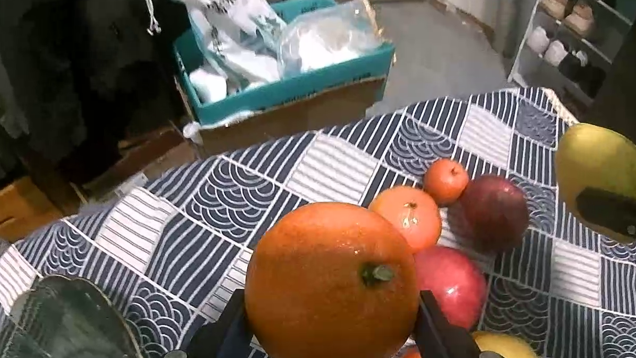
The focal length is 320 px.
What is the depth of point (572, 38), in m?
0.761
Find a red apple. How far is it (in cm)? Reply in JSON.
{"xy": [447, 273], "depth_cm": 21.2}
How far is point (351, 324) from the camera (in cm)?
8.7
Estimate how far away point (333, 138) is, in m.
0.335
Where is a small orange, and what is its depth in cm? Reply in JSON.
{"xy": [409, 209], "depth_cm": 25.8}
